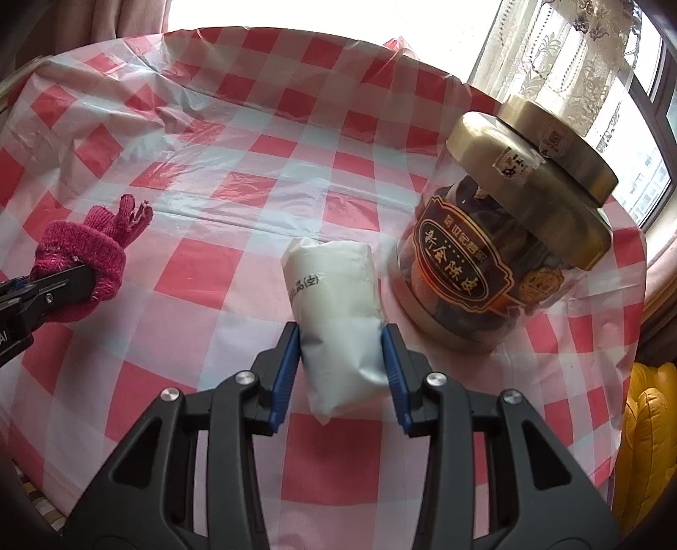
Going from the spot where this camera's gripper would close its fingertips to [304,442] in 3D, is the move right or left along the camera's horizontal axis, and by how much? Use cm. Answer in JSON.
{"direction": "left", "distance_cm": 2.2}

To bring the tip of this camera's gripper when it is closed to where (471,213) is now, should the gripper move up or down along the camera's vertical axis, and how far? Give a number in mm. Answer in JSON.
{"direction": "up", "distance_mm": 64}

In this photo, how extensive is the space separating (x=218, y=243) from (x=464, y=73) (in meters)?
0.530

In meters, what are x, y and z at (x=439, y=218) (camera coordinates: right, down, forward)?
(0.058, -0.027, 0.148)

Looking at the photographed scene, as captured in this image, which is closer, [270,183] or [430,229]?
[430,229]

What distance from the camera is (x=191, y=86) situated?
0.302 meters

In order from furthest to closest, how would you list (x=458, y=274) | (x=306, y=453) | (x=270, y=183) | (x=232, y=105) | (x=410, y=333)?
(x=232, y=105) → (x=270, y=183) → (x=410, y=333) → (x=458, y=274) → (x=306, y=453)

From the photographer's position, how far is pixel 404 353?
95 millimetres

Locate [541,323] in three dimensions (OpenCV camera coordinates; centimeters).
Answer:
(22.9, 6.9, 23.0)

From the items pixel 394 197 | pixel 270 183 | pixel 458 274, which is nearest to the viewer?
pixel 458 274

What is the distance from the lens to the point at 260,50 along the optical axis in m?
0.313

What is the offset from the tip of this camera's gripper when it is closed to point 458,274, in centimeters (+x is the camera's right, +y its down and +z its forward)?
(6.7, -3.0, 1.3)

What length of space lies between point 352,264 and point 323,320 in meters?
0.033

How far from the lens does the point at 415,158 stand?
0.393 meters

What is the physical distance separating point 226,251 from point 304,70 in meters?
0.342

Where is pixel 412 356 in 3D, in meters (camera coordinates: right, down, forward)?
(0.027, 0.036, 0.095)

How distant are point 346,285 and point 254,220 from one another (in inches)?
5.38

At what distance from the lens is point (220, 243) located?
0.635ft

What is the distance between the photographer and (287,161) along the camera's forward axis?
30.0 centimetres

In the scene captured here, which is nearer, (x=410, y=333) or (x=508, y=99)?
(x=508, y=99)

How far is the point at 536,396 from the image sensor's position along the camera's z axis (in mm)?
167

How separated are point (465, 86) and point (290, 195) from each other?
38.2cm

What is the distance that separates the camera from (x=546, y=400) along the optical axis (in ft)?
0.542

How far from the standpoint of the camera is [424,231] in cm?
16.4

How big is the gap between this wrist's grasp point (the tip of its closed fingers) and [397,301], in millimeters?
82

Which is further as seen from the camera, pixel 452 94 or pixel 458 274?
pixel 452 94

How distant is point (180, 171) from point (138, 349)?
0.677ft
